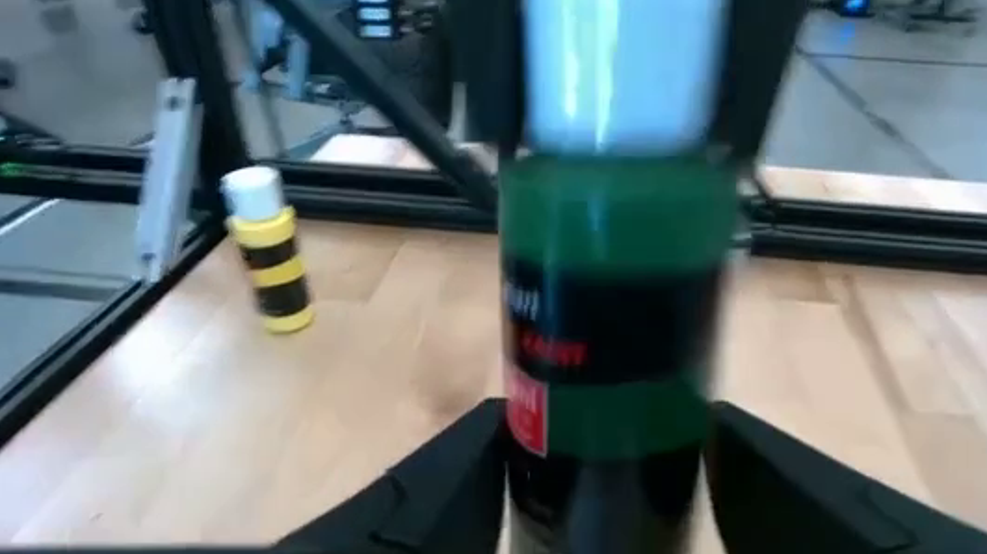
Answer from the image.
Q1. Which is nearer to the fingers' tips: the white cap at (250,186) or the green bottle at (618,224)?
A1. the green bottle

